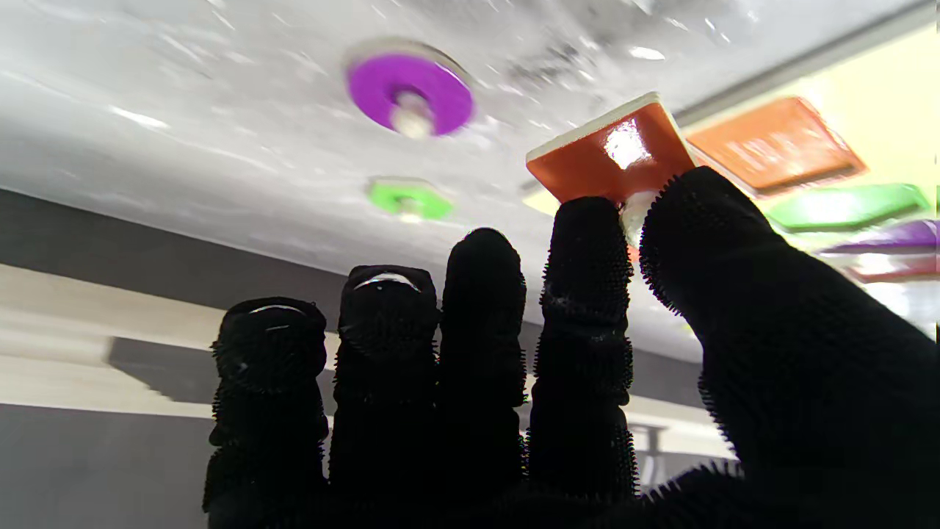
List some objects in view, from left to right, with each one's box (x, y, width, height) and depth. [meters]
1. purple round puzzle piece: [347, 53, 127, 82], 0.128 m
2. green puzzle piece: [369, 180, 83, 40], 0.211 m

